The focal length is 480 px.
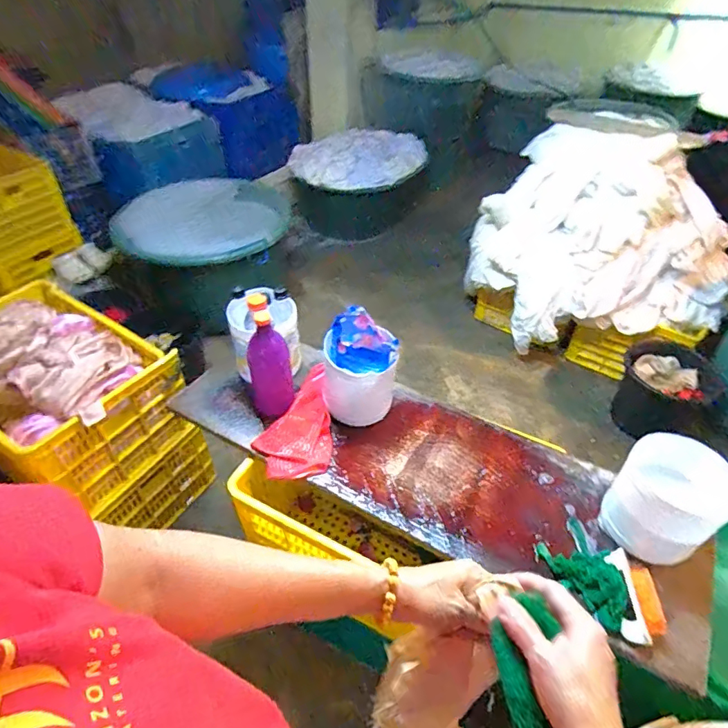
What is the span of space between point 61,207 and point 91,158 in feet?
1.547

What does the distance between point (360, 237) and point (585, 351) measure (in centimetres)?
133.7

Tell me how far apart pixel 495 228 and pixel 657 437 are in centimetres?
134.6

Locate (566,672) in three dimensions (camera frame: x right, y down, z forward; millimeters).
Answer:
(149, 228, 356)

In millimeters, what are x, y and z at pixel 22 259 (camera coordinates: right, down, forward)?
(-1456, -443, 2041)

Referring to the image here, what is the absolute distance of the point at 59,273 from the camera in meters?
2.021

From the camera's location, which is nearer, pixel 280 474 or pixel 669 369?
pixel 280 474

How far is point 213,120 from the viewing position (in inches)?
95.43

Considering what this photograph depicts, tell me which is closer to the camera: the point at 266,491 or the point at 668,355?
the point at 266,491

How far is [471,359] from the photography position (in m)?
1.955

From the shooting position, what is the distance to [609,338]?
192.4cm

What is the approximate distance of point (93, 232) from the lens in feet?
7.680

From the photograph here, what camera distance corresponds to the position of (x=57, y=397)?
1.107 m

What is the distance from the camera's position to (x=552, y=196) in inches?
69.11

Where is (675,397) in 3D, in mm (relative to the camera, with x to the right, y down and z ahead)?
(1110, 120, 1728)

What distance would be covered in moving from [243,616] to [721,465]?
726 mm

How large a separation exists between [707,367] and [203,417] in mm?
1709

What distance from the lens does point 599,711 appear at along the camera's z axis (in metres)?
0.336

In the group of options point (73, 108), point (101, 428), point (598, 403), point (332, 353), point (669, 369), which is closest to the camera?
point (332, 353)

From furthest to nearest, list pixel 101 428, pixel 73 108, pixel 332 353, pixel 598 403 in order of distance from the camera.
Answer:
pixel 73 108, pixel 598 403, pixel 101 428, pixel 332 353

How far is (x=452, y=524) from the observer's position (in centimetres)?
87.7

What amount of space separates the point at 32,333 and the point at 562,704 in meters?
1.285
